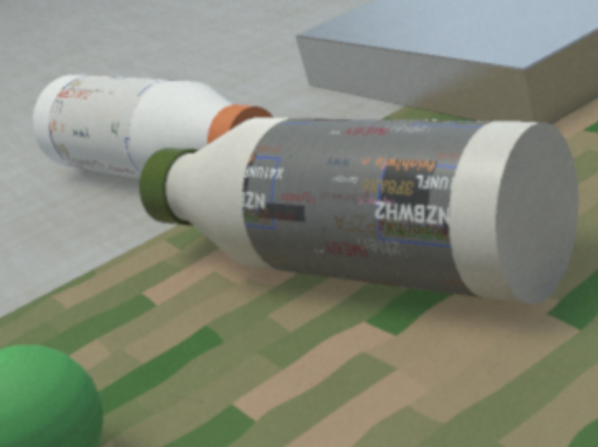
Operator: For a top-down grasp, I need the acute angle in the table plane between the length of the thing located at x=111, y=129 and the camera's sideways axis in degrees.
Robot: 44
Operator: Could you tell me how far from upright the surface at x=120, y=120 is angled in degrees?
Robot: 37
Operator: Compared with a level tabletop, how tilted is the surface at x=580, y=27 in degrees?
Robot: 2
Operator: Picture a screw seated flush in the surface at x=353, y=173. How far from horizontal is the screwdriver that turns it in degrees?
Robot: 49
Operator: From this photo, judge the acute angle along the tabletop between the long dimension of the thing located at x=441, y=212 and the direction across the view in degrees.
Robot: 37
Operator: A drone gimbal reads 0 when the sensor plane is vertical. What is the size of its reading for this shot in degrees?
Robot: 25
